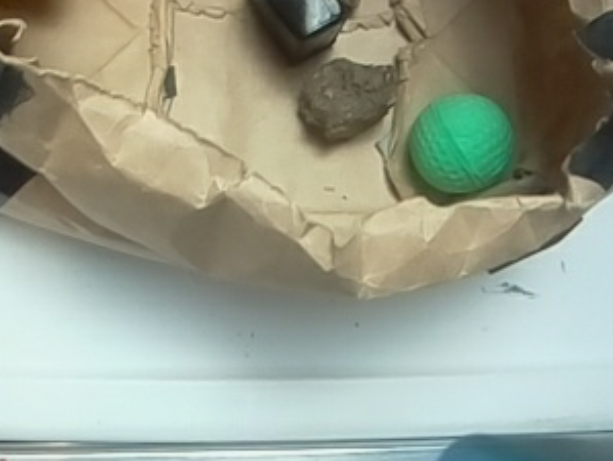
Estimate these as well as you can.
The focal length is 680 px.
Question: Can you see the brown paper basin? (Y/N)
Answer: Y

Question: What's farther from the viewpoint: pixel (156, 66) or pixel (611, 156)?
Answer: pixel (156, 66)

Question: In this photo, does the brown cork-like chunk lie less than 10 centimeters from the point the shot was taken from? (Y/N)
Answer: N

